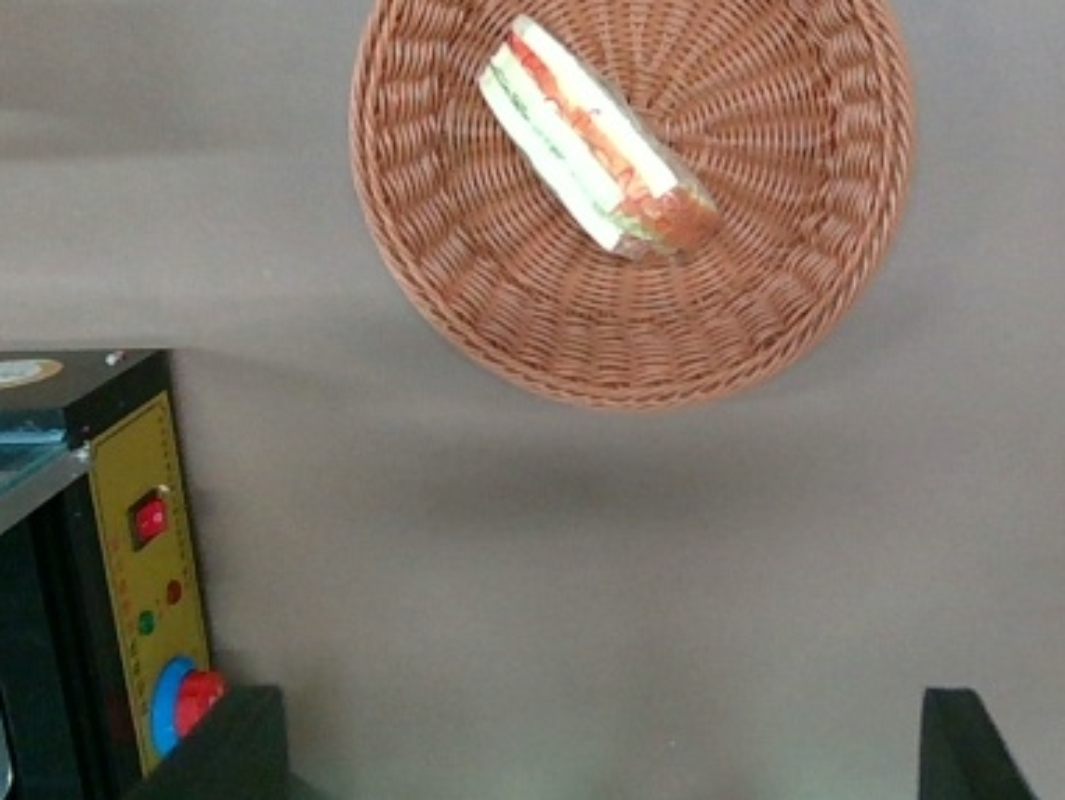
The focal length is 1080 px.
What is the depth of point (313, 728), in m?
0.719
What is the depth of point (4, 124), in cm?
60.9
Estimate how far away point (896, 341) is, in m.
0.653
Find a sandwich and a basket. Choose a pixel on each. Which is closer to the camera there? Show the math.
Sandwich: pixel (595, 140), depth ≈ 52.1 cm
Basket: pixel (784, 274), depth ≈ 61.5 cm
Depths: 52.1 < 61.5
Closer to the camera: sandwich
